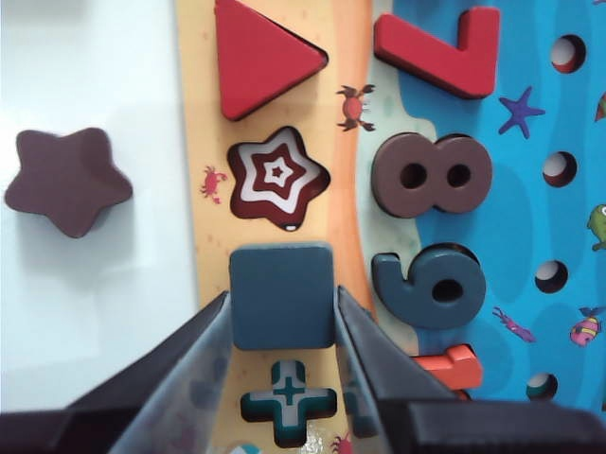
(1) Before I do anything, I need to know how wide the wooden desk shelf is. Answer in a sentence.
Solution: I can't tell, because I don't see any wooden desk shelf.
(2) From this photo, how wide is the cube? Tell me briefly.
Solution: Roughly 3.2 centimetres.
